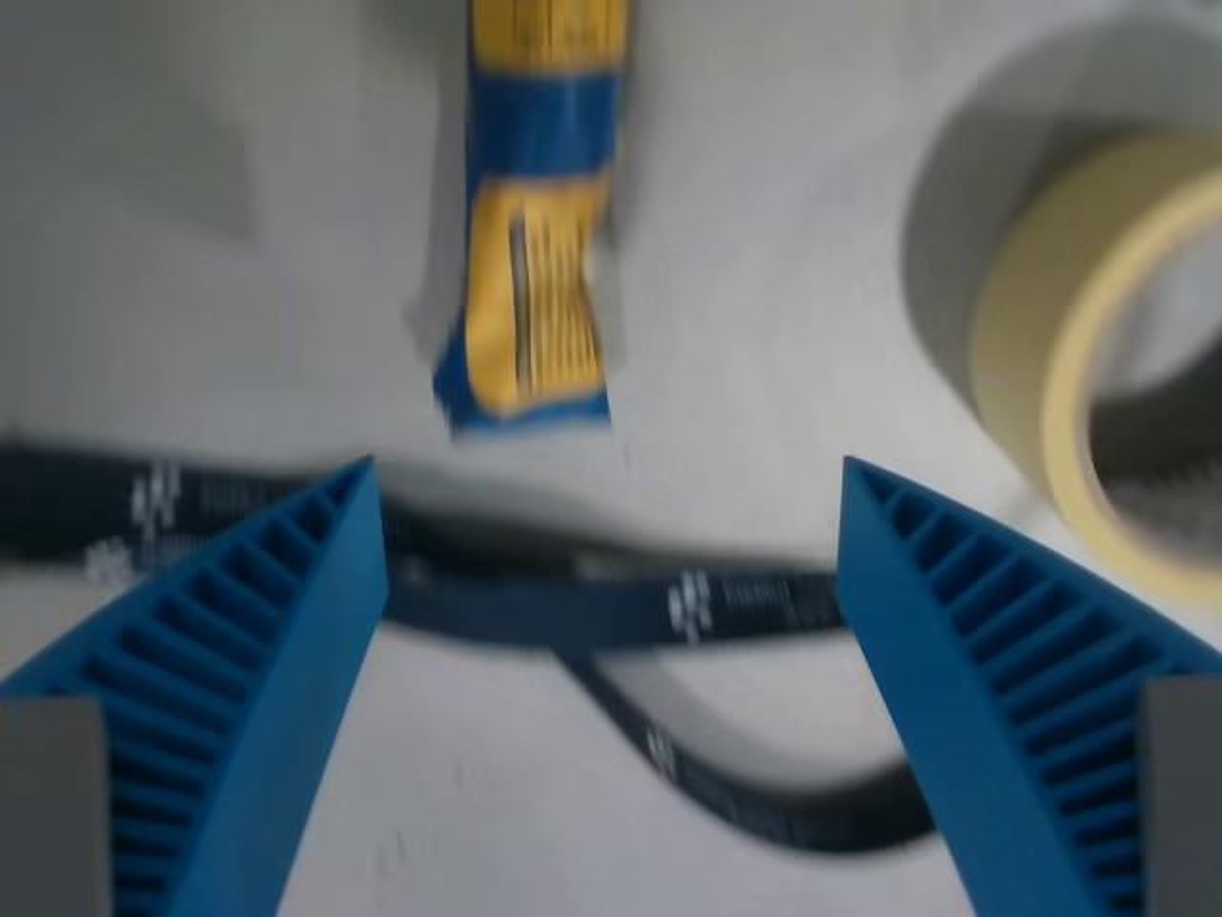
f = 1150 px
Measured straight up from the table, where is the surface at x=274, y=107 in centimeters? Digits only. 0.0
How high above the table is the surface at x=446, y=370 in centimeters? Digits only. 2.3
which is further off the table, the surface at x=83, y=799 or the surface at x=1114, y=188 surface at x=83, y=799
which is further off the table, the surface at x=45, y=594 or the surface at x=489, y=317 surface at x=489, y=317
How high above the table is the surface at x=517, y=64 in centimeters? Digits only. 3.2
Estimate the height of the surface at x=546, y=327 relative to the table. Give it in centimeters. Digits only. 2.9
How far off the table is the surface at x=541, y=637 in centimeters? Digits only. 1.9
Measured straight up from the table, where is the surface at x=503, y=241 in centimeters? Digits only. 3.1
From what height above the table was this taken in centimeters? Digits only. 27.2
